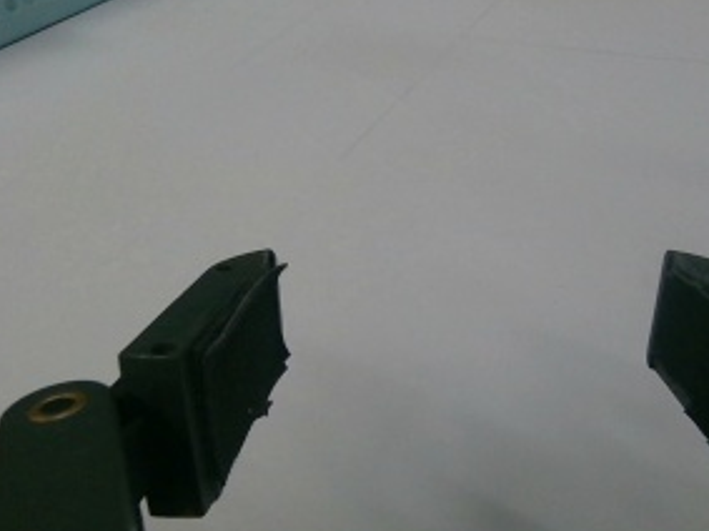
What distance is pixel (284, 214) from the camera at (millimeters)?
223 millimeters
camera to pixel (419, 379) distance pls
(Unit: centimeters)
15.5 centimeters
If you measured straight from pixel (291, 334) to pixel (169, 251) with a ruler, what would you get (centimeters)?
7.1 centimeters
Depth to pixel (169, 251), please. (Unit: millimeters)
219 millimeters
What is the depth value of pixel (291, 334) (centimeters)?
17.7 centimeters
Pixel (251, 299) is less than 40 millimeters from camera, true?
no
